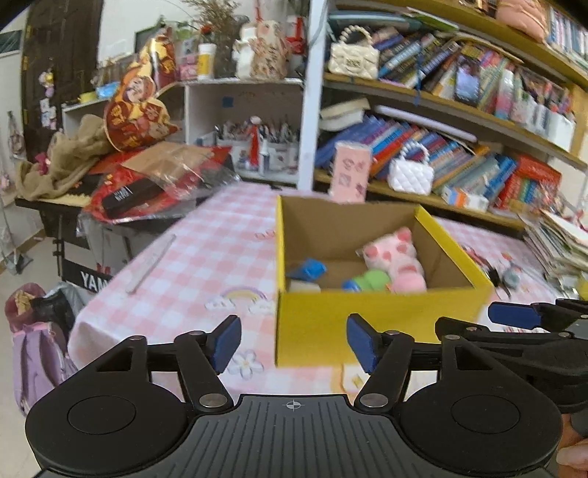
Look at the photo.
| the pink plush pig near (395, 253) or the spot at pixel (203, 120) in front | the pink plush pig near (395, 253) |
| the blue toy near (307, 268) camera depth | 41.1 cm |
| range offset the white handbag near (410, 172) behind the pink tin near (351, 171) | 9.1 cm |
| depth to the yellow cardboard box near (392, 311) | 25.0 cm |
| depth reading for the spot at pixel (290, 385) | 27.5 cm |
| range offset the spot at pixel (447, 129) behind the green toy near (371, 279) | 25.7 cm |
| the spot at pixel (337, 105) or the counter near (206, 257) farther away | the spot at pixel (337, 105) |
